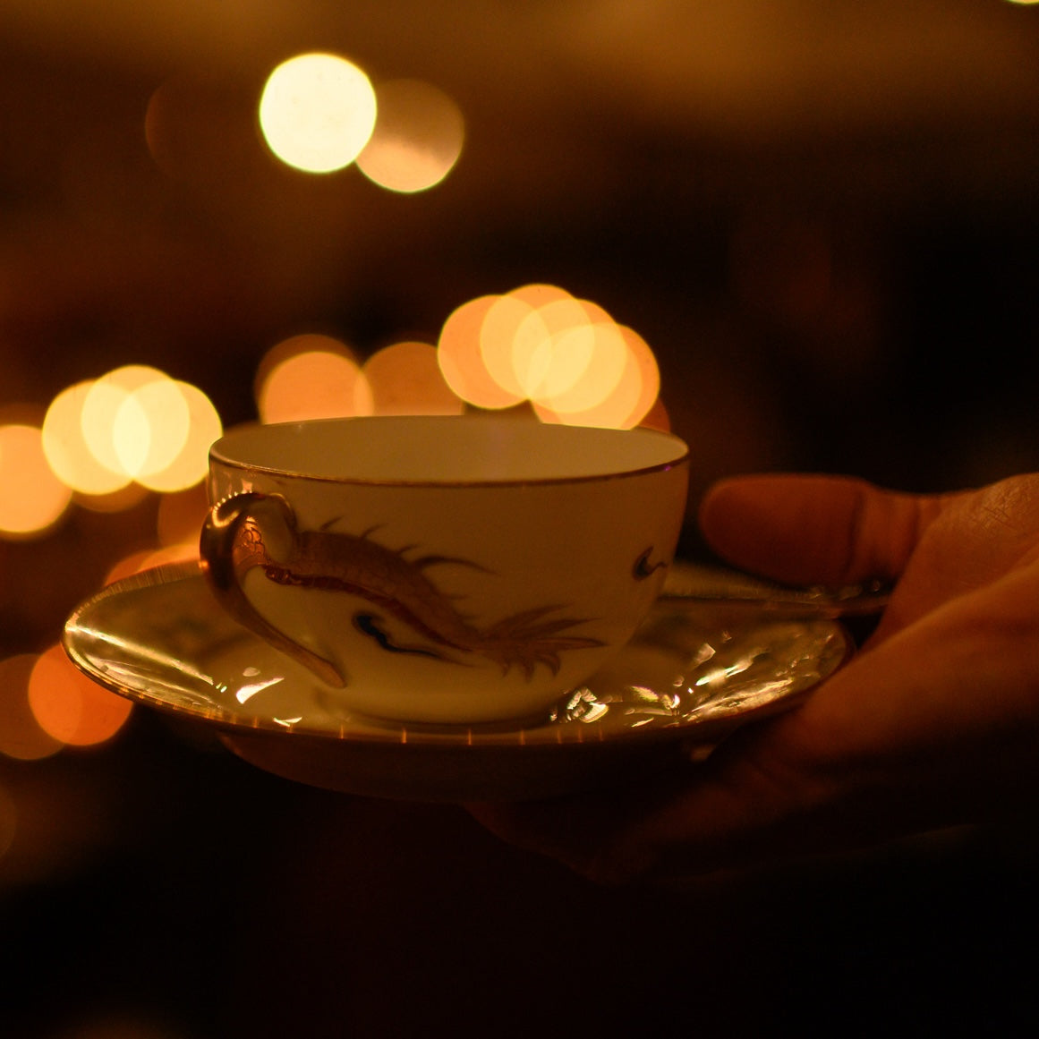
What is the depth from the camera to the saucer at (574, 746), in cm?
49.7
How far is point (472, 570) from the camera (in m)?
0.485
